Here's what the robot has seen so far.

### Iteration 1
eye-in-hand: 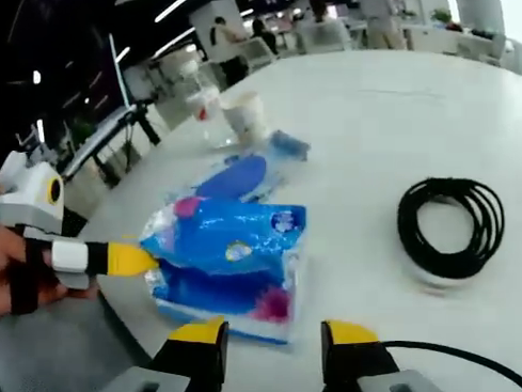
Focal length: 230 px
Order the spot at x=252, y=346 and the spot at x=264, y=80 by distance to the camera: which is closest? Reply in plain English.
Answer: That's the spot at x=252, y=346.

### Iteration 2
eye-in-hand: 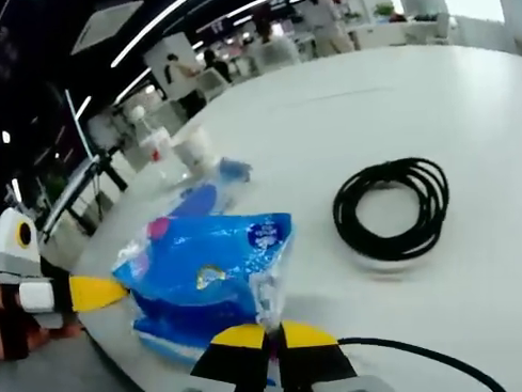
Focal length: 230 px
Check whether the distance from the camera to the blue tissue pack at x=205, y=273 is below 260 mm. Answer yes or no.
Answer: yes
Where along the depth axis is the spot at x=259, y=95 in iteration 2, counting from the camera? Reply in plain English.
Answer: The spot at x=259, y=95 in iteration 2 sits about 699 mm away.

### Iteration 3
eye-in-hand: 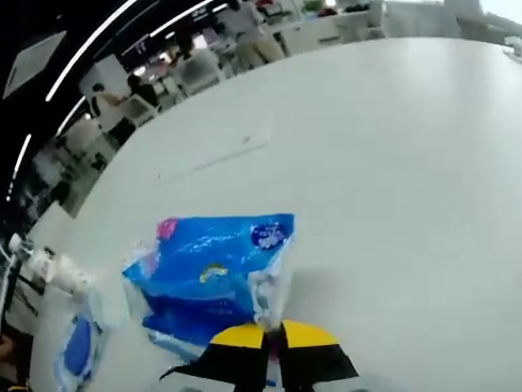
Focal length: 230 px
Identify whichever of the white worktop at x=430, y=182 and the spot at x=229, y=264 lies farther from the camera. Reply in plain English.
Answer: The white worktop at x=430, y=182 is the more distant one.

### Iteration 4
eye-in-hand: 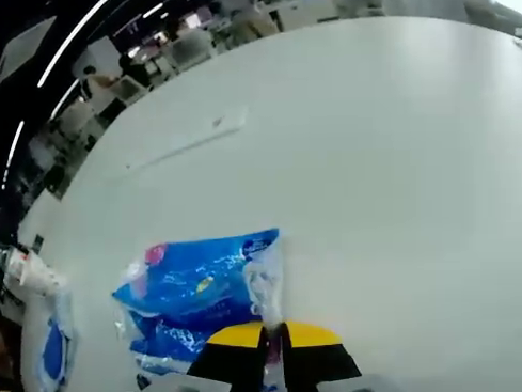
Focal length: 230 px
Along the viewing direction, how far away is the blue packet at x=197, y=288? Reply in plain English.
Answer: 128 mm or so.

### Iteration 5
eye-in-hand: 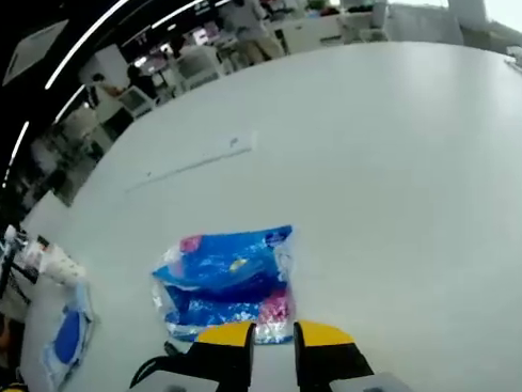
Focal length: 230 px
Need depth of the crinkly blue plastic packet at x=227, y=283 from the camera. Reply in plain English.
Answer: Around 180 mm.
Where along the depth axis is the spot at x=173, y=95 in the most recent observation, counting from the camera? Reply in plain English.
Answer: Looks like 2917 mm.
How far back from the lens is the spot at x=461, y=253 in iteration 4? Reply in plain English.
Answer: It's about 98 mm away.
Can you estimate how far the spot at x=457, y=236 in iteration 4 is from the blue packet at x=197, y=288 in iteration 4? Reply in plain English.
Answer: It's about 174 mm.
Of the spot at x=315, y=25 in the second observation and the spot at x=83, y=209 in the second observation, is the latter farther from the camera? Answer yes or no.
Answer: no
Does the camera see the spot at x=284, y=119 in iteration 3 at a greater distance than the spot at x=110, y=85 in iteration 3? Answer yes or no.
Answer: no
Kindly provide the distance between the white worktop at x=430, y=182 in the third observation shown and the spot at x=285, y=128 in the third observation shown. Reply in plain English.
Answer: Roughly 233 mm in a straight line.
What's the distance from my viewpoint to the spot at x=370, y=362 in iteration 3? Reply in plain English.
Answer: 108 mm or so.
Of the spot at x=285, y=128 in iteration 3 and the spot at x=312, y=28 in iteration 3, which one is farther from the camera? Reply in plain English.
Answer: It would be the spot at x=312, y=28 in iteration 3.
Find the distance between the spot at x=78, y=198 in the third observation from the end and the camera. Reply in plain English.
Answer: Its depth is about 3292 mm.
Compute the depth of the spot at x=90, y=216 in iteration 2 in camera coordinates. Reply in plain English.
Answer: Maybe 1435 mm.
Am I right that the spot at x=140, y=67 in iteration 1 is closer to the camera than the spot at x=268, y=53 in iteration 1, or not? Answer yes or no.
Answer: no
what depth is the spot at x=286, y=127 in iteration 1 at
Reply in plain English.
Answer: It's roughly 394 mm from the lens.
